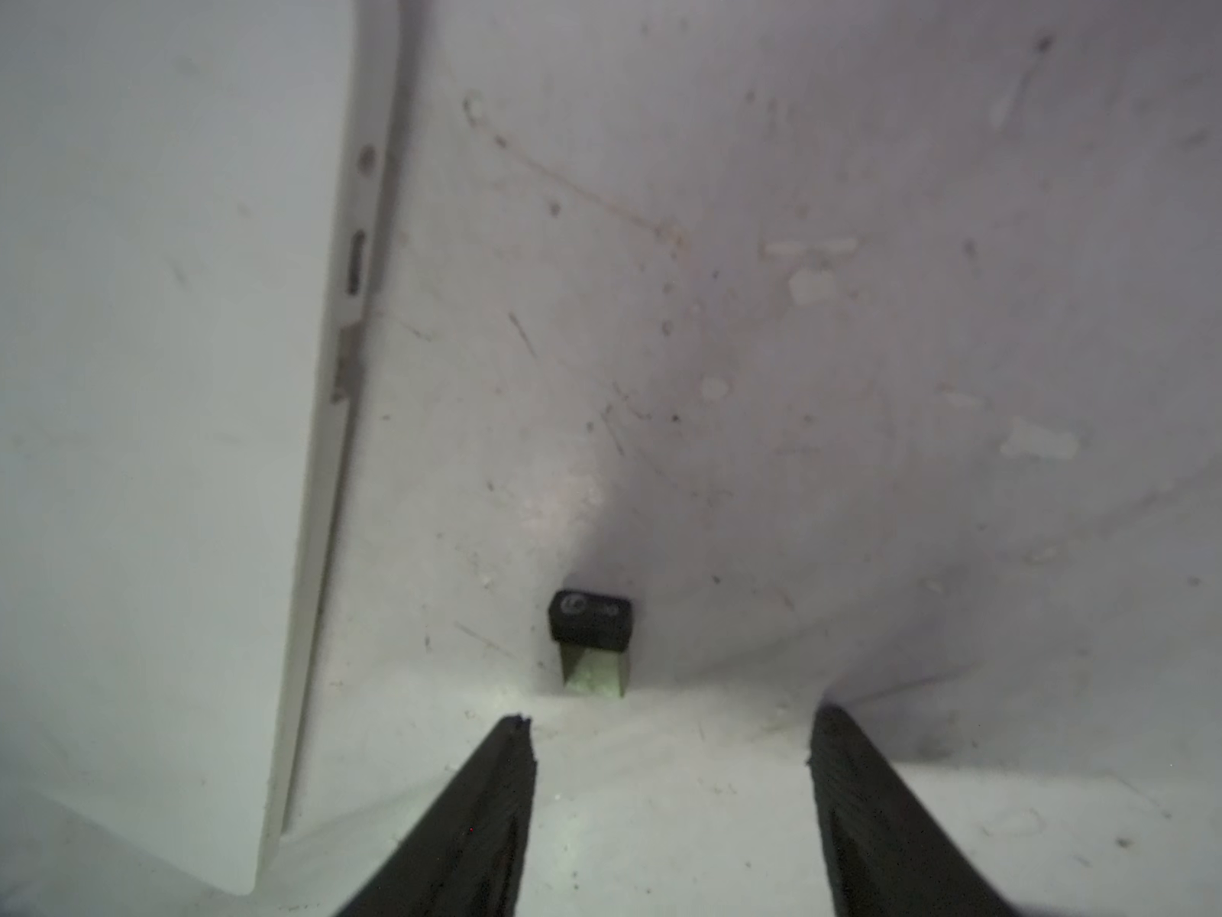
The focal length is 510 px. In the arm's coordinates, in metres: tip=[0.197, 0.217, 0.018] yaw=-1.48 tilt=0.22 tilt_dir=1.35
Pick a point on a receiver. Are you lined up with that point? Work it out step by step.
Receiver: pixel (591, 638)
Spot straight below the gripper: (677, 712)
Offset right in the picture ≈ -0.014 m
Offset up in the picture ≈ 0.018 m
Picture right, in the arm's axes = (cos(yaw), sin(yaw)) = (cos(-1.48), sin(-1.48)) = (0.091, -0.996)
Picture up, in the arm's axes = (-sin(yaw), cos(yaw)) = (0.996, 0.091)
Move = offset right × picture right + offset up × picture up = -0.014 × (0.091, -0.996) + 0.018 × (0.996, 0.091) = (0.017, 0.016) m
Target = tip + move = (0.197, 0.217) + (0.017, 0.016) = (0.214, 0.233) m
Distance to move = √(0.017² + 0.016²) = 0.023 m
Lined up (within 0.02 m)? 0.023 ≥ 0.02, so no
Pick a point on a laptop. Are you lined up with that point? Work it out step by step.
Laptop: pixel (143, 396)
Spot straight below the gripper: (677, 712)
Offset right in the picture ≈ -0.079 m
Offset up in the picture ≈ 0.059 m
Picture right, in the arm's axes = (cos(yaw), sin(yaw)) = (cos(-1.48), sin(-1.48)) = (0.091, -0.996)
Picture up, in the arm's axes = (-sin(yaw), cos(yaw)) = (0.996, 0.091)
Move = offset right × picture right + offset up × picture up = -0.079 × (0.091, -0.996) + 0.059 × (0.996, 0.091) = (0.052, 0.084) m
Target = tip + move = (0.197, 0.217) + (0.052, 0.084) = (0.249, 0.301) m
Distance to move = √(0.052² + 0.084²) = 0.099 m
Lined up (within 0.02 m)? 0.099 ≥ 0.02, so no
